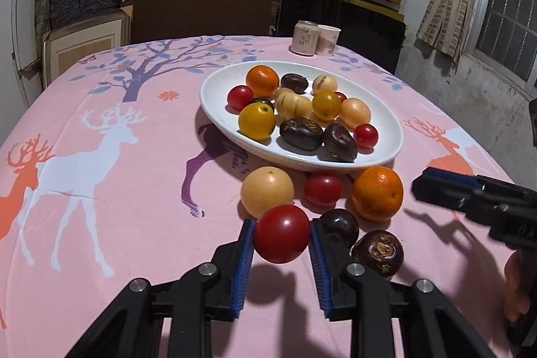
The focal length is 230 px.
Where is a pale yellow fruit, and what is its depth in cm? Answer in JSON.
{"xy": [267, 191], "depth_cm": 16.2}
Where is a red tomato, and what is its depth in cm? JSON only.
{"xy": [281, 233], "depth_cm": 10.4}
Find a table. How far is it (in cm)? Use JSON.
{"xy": [96, 222], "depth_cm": 13.8}
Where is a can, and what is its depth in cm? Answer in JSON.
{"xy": [305, 38], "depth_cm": 51.9}
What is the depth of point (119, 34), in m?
0.879
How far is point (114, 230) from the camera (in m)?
0.140
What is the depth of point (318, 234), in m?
0.105
